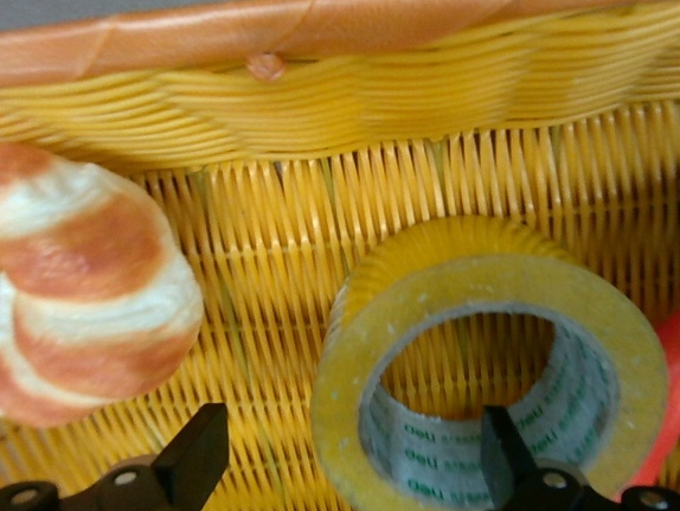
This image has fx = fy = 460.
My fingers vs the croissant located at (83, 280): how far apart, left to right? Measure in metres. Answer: 0.073 metres left
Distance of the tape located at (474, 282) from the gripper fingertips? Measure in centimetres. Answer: around 7.4 centimetres
